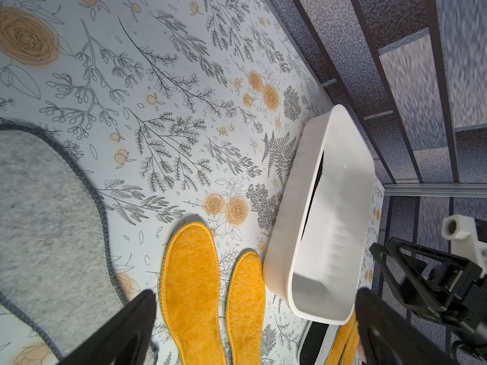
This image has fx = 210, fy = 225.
[request] How far forward must the end effector still travel before its fingertips draw level with the light grey insole at (29, 214) in meters? Tell me briefly.
[reply] Around 0.069 meters forward.
[request] If you want to line up with the light grey insole at (29, 214), is it a left or a right move? Tell me briefly.
[reply] Left, as far as I can tell.
